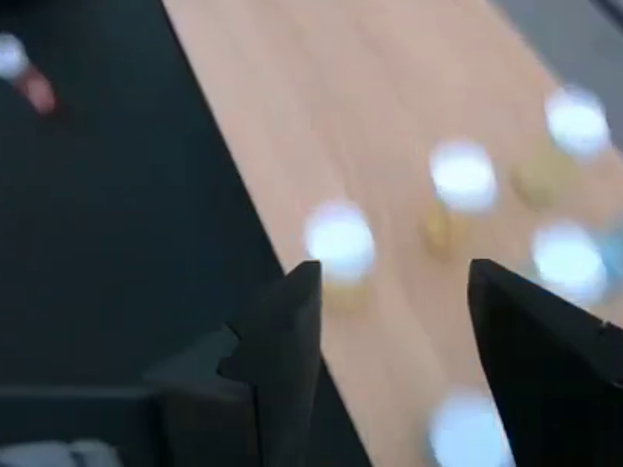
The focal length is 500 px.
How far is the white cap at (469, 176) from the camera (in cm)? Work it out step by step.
Real size ≈ 2.5 cm
Edge pixels: (432, 176), (495, 176)
Apparent size = 495 - 432 = 63 px
Depth = focal length · real size / apparent size = 500 · 2.5 / 63 = 19.8 cm
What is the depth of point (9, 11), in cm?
53.1
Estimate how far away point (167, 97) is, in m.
0.479
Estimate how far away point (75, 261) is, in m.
0.405
